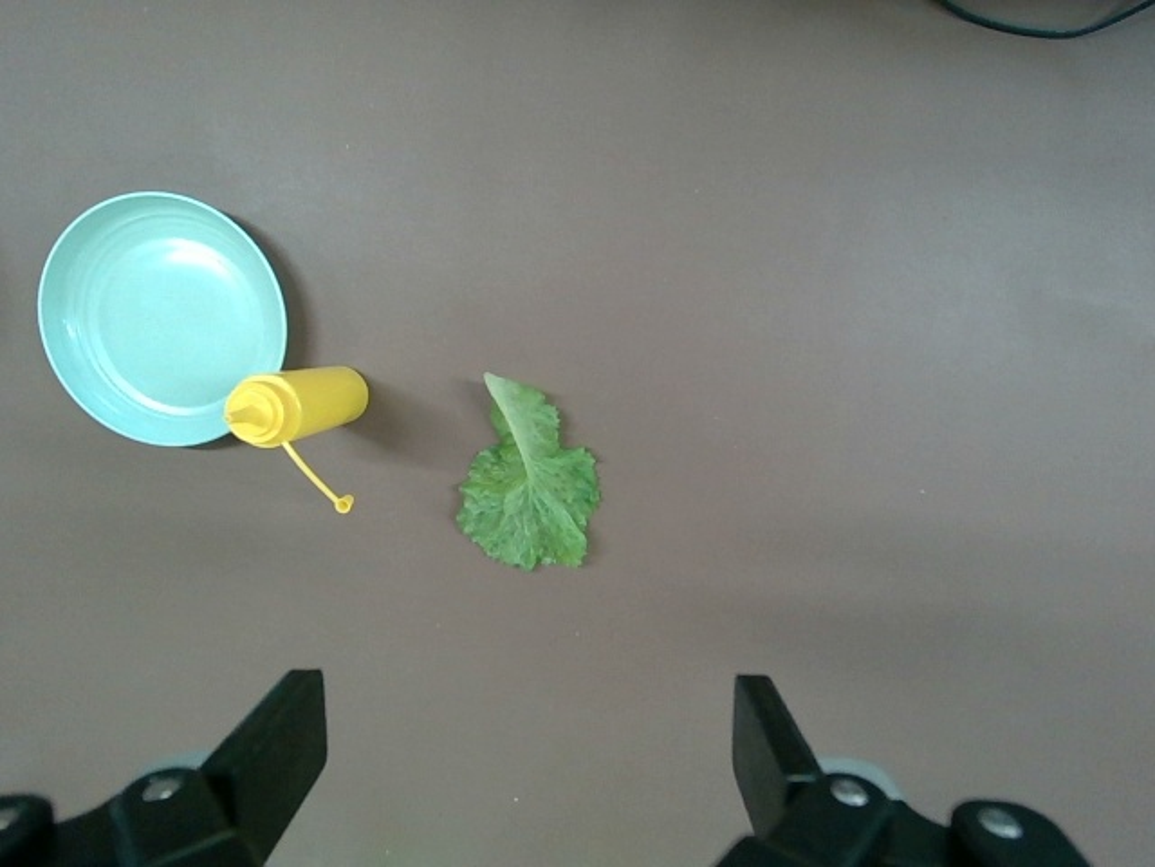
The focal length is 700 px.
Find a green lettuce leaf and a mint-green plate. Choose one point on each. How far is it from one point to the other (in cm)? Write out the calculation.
Green lettuce leaf: pixel (527, 484), depth ≈ 56.5 cm
Mint-green plate: pixel (159, 315), depth ≈ 56.6 cm
Difference in the image plane ≈ 33.2 cm
Depth difference = 56.6 - 56.5 = 0.1 cm
Straight-line distance = √(difference in the image plane² + depth difference²) = √(33.2² + 0.1²) = 33.2 cm
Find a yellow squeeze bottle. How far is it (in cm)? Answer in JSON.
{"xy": [298, 405], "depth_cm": 44.6}
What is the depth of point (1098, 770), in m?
0.612
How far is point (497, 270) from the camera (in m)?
0.560
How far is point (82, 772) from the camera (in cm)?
63.7
